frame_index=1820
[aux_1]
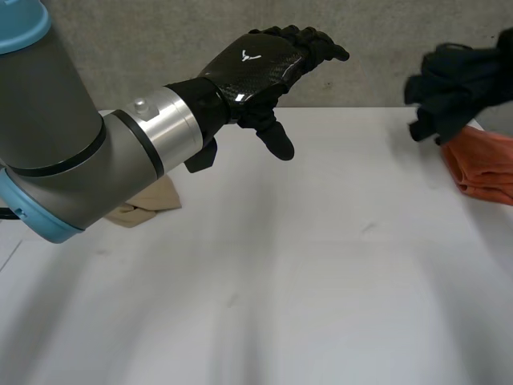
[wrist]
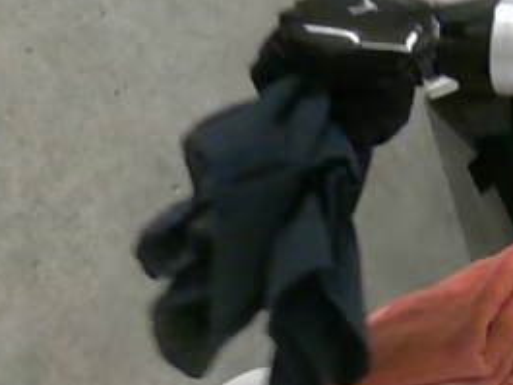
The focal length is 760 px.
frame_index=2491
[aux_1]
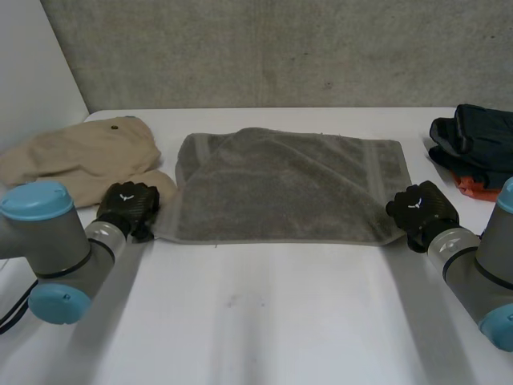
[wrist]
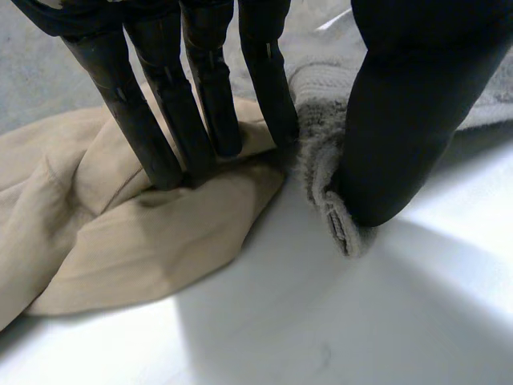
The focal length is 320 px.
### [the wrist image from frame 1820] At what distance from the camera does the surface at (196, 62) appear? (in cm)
About 110.4 cm.

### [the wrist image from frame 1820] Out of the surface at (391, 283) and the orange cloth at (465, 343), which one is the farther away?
The surface at (391, 283).

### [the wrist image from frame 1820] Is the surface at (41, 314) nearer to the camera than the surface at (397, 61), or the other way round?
The surface at (397, 61).

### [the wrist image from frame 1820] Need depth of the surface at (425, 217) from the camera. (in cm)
About 157.3 cm.

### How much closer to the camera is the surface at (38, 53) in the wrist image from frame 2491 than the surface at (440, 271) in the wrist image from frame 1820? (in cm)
106.6 cm.

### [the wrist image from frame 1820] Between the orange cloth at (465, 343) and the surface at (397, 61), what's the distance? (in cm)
About 24.5 cm.

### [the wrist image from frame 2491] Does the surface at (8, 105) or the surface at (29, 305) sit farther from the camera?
The surface at (8, 105).

